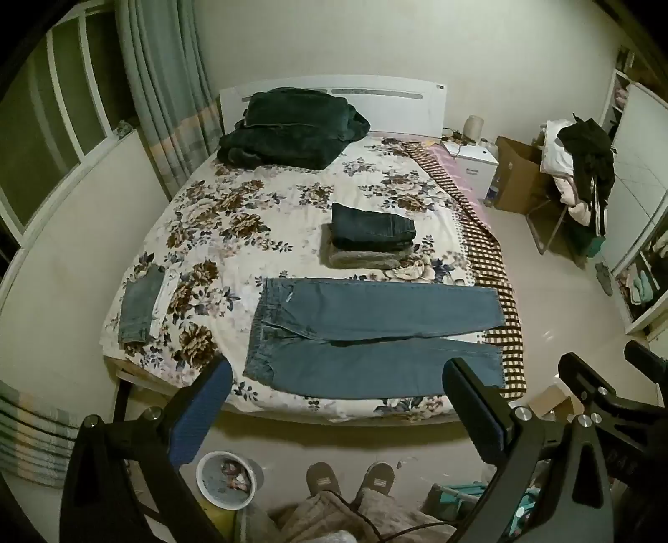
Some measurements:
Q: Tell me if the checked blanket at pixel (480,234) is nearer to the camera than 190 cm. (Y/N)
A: Y.
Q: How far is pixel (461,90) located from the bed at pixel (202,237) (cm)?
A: 211.3 cm.
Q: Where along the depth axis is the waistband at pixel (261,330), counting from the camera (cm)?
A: 78.9 cm.
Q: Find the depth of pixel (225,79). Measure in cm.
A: 142.9 cm.
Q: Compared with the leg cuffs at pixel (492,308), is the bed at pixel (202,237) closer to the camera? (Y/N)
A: N.
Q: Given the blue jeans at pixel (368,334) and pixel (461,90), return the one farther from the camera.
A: Pixel (461,90).
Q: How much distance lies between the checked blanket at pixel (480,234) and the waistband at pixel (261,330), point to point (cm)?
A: 97.9 cm.
